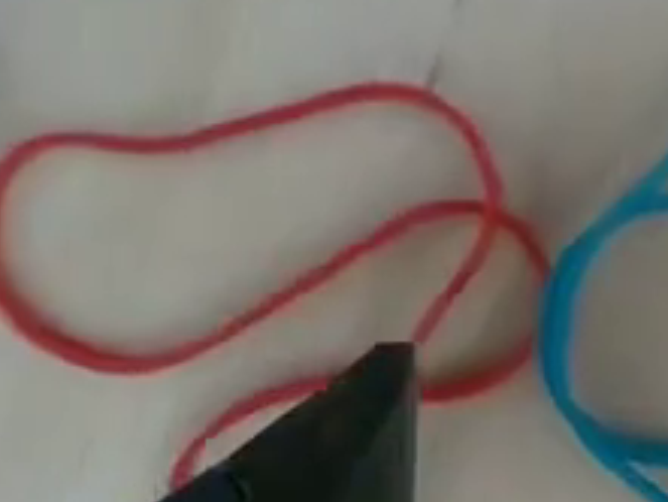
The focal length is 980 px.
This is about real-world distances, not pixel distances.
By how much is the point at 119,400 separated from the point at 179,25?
5.1 cm

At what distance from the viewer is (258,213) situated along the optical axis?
0.131 meters

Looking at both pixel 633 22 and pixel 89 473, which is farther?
pixel 89 473

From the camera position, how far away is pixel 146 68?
13.2 centimetres

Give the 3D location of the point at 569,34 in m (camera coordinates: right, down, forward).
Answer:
(0.030, -0.027, 0.120)

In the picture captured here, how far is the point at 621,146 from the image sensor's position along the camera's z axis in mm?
121

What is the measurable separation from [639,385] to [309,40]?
62 millimetres

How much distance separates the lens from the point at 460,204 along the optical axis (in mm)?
126

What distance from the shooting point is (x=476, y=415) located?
0.422 ft

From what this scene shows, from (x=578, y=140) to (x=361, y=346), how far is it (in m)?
0.039

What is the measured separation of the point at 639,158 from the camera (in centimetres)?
12.1

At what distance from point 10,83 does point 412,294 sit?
6.1 cm

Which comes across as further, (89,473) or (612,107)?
(89,473)

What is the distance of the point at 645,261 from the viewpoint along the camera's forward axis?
12.2 cm

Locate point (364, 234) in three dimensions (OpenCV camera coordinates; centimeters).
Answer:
(0.4, -0.2, 12.9)

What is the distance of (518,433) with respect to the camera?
0.420ft

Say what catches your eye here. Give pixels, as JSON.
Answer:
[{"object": "twisted red band", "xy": [237, 234]}]
